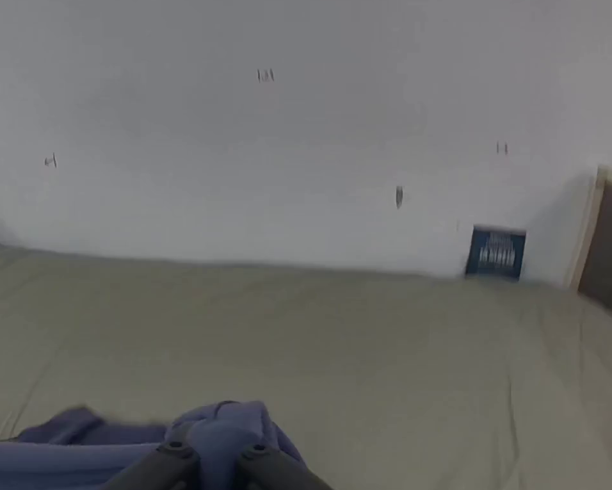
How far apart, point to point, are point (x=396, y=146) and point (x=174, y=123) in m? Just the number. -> 0.550
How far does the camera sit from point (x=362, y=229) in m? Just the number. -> 0.931
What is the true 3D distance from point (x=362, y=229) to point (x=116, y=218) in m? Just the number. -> 0.671
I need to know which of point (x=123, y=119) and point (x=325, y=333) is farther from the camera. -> point (x=123, y=119)
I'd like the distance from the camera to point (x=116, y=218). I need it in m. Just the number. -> 0.919
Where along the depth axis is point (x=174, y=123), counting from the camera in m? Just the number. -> 0.840
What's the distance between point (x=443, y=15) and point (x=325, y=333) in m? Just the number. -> 0.788
